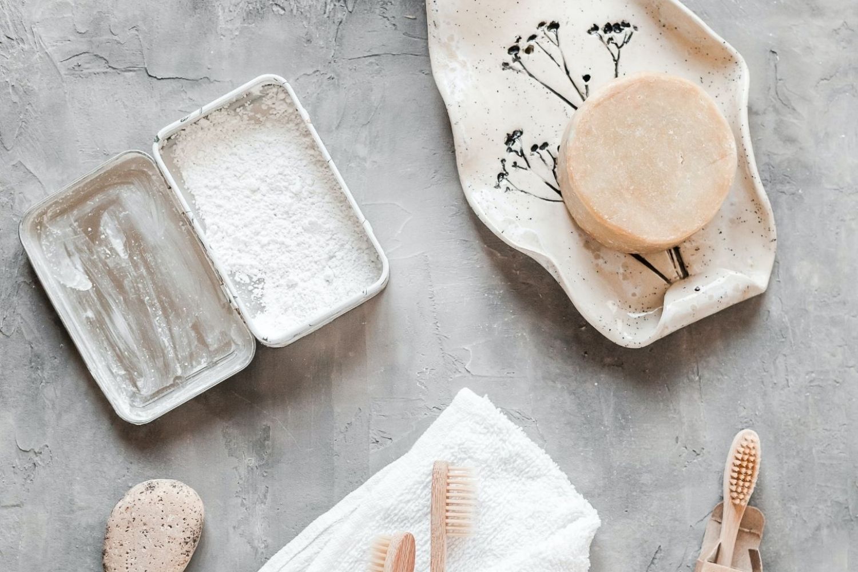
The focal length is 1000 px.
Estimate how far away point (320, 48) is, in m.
0.38
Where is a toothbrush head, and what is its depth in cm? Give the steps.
Pixel: (743, 467)
Opposite edges: (737, 504), (749, 429)
Size in pixels = √((749 − 737)² + (504 − 429)²) = 76 px
Real size ≈ 2.8 cm
Depth = focal length × real size / size in pixels = 1000 × 2.8 / 76 = 36.8 cm
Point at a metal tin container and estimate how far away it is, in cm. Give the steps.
Pixel: (155, 276)
Opposite edges: (104, 163), (204, 389)
Size in pixels = √((204 − 104)² + (389 − 163)²) = 247 px
Real size ≈ 9.2 cm
Depth = focal length × real size / size in pixels = 1000 × 9.2 / 247 = 37.2 cm
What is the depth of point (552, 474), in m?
0.37
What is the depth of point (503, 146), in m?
0.37
